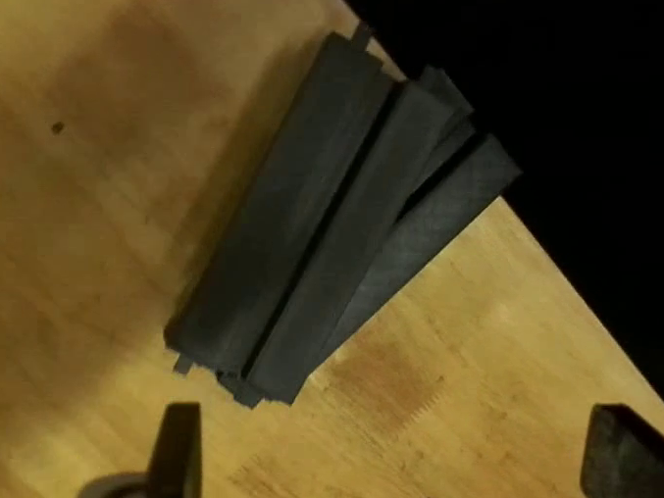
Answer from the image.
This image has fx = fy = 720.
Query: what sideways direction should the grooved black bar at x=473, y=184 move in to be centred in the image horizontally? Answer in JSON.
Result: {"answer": "left"}
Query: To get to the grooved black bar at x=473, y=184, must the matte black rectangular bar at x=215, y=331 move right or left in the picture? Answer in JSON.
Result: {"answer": "right"}
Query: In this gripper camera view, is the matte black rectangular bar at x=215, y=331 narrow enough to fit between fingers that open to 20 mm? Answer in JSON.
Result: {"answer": false}
